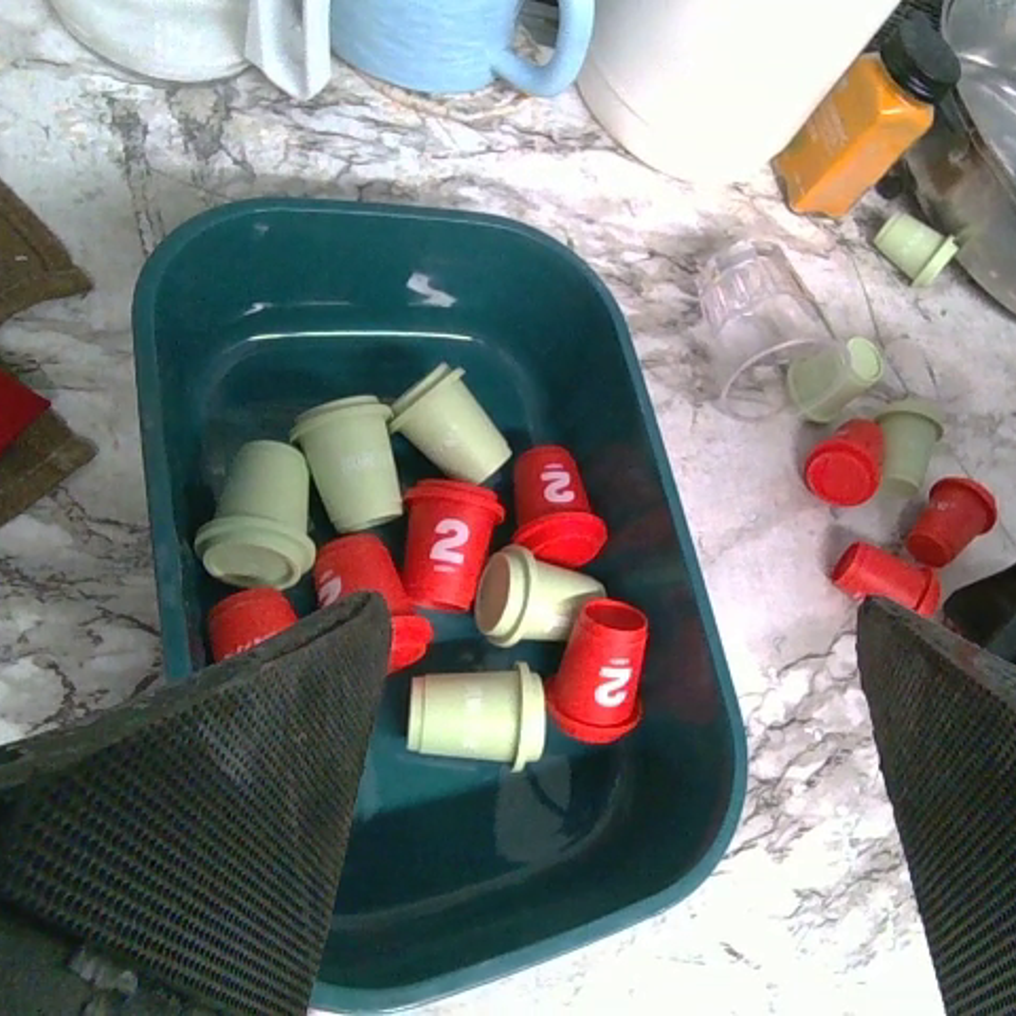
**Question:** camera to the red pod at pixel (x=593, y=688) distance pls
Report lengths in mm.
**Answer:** 284 mm

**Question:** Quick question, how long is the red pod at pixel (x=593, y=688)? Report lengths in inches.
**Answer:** 1.9 in

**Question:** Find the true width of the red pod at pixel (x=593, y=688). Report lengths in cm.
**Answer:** 2.8 cm

